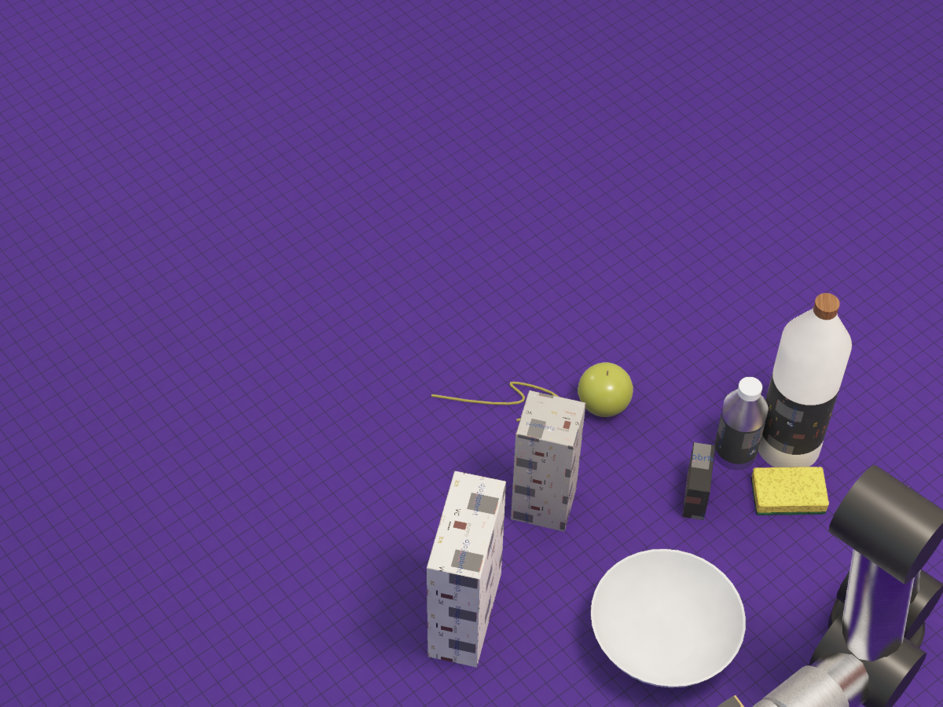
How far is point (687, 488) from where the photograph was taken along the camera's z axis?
7.594ft

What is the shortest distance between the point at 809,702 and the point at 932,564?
0.47 m

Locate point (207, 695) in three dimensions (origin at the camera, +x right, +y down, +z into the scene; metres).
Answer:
(-0.327, 0.423, 2.199)

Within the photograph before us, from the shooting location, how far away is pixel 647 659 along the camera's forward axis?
223.2 centimetres

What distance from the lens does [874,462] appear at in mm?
2420

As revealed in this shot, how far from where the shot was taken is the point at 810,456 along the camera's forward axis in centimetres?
239.2

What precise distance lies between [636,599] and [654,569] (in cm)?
4.5

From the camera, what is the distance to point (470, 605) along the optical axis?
6.902 ft

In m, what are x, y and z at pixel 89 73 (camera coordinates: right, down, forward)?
(-0.612, -0.448, 2.849)

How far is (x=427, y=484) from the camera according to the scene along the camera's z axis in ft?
7.84

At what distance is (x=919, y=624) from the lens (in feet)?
7.12

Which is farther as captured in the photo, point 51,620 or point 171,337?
point 171,337

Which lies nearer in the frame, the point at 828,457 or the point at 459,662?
the point at 459,662

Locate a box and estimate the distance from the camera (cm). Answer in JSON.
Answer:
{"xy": [465, 568], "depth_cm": 205.8}

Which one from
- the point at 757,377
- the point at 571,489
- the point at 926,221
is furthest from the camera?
the point at 926,221

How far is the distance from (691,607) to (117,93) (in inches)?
49.05

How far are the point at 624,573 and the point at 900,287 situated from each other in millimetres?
669

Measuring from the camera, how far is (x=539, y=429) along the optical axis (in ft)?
7.22
